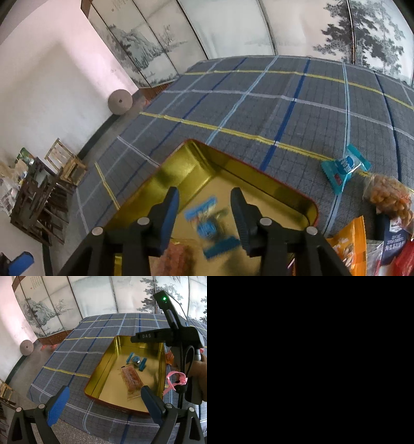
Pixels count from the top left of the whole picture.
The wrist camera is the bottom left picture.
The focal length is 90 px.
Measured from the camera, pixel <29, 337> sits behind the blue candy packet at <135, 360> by 191 cm.
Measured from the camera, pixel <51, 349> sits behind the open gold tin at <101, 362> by 161 cm.
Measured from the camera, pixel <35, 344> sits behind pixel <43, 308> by 123 cm.
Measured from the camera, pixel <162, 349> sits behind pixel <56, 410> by 19 cm.
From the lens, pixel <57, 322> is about 141 cm away.
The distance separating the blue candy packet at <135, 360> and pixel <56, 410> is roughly 25 cm.
